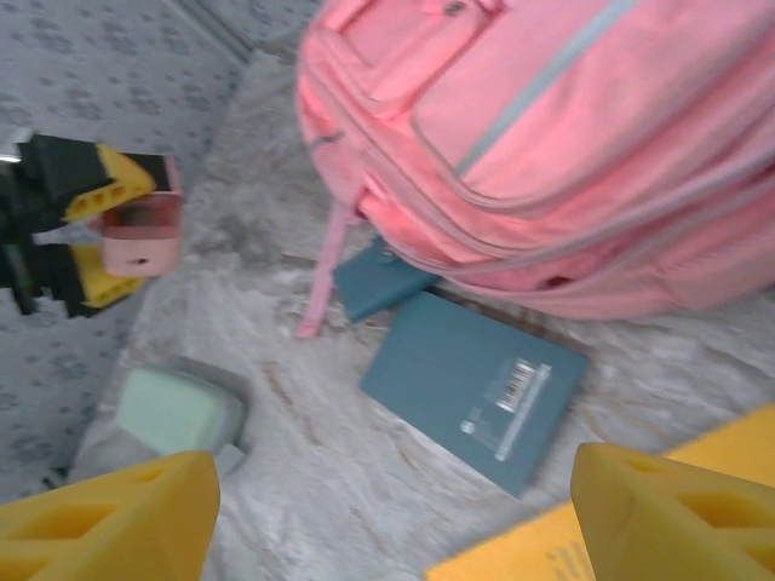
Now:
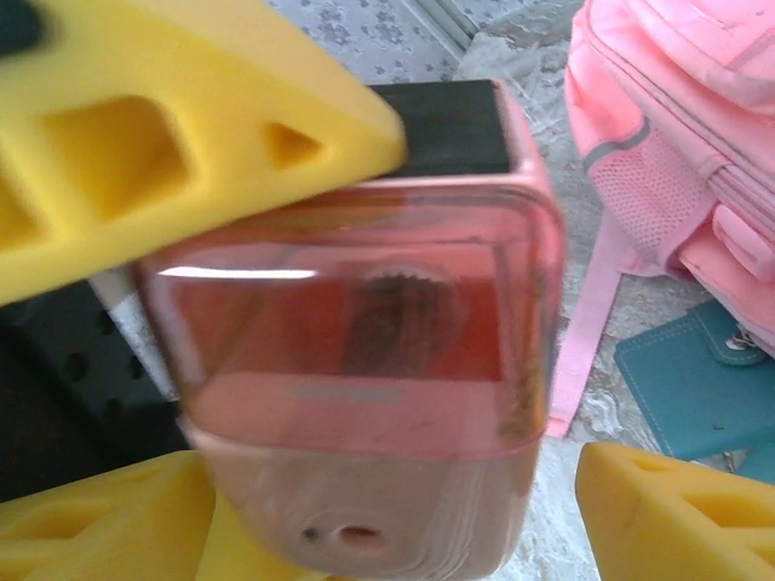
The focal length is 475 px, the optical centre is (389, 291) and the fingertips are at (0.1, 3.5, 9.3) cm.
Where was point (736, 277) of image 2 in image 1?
[380, 213]
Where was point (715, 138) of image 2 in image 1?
[361, 133]
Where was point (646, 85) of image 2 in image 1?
[333, 101]
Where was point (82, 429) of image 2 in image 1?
out of view
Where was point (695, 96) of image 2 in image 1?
[354, 108]
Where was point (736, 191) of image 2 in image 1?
[370, 164]
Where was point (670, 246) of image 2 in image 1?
[353, 200]
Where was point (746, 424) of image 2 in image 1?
[385, 290]
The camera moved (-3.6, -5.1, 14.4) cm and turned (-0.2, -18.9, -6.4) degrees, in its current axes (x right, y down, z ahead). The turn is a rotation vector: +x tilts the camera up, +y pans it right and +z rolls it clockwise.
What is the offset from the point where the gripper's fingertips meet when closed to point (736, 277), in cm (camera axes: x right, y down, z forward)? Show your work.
Match in image 1: (380, 213)
Lens distortion: small
Corrected for the turn = (380, 213) rotated by (0.2, 18.9, 6.4) degrees = (551, 216)
Disparity in x = 551 - 736 = -185 px
Pixels from centre = 551 - 389 = 162 px
Depth = (focal length × move right - pixels from centre × move ahead) / disparity = (475 × (-3.6) - 162 × 14.4) / (-185) = (-1710 - 2332.8) / (-185) = -4042.8 / (-185) = 21.9 cm
Right of the camera ≈ 16.3 cm
Down from the camera ≈ -0.6 cm
Offset = (right, down, depth) - fingertips = (16.3, -0.6, 21.9) - (0.1, 3.5, 9.3) = (16.2, -4.1, 12.6) cm
Is that point where the fingertips would close? no
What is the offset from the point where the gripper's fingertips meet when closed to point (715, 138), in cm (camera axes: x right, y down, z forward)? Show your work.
Match in image 1: (361, 133)
Lens distortion: small
Corrected for the turn = (361, 133) rotated by (0.2, 18.9, 6.4) degrees = (540, 131)
Disparity in x = 540 - 715 = -175 px
Pixels from centre = 540 - 389 = 151 px
Depth = (focal length × move right - pixels from centre × move ahead) / disparity = (475 × (-3.6) - 151 × 14.4) / (-175) = (-1710 - 2174.4) / (-175) = -3884.4 / (-175) = 22.2 cm
Right of the camera ≈ 15.5 cm
Down from the camera ≈ -7.2 cm
Offset = (right, down, depth) - fingertips = (15.5, -7.2, 22.2) - (0.1, 3.5, 9.3) = (15.4, -10.7, 12.9) cm
Is that point where the fingertips would close? no
